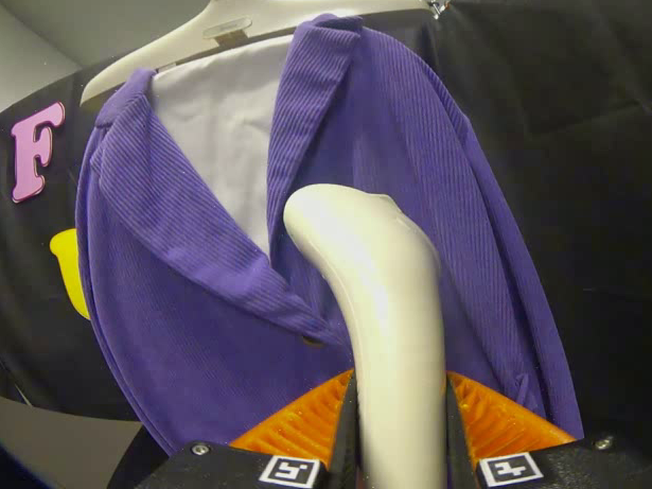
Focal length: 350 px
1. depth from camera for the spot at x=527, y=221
about 736 millimetres
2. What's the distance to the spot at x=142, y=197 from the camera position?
about 196 millimetres
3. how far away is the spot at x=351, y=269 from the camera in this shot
about 126 millimetres
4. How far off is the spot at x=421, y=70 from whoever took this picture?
about 189 millimetres
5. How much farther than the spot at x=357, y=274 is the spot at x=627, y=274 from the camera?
about 323 millimetres
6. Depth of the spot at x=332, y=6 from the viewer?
about 240 millimetres
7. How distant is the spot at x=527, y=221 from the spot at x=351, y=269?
about 775 millimetres
